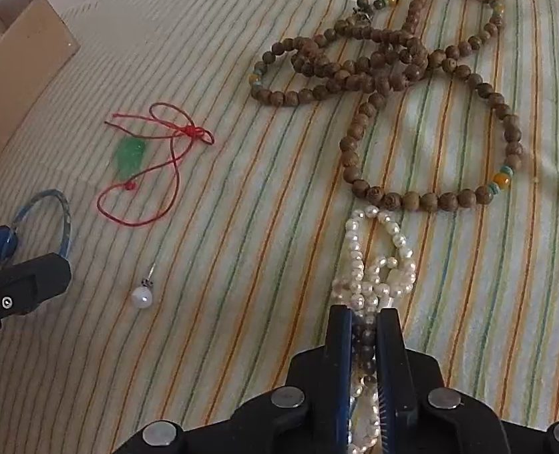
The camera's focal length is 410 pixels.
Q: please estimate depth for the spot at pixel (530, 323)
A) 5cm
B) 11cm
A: B
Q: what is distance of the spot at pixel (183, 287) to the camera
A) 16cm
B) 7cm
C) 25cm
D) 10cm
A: A
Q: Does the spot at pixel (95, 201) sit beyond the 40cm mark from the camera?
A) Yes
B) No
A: B
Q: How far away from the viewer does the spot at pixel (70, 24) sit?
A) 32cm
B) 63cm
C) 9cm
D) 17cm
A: A
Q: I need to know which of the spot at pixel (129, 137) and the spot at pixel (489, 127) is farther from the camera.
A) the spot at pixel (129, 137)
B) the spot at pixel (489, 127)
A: A
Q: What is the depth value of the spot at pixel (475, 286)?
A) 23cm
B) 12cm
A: B
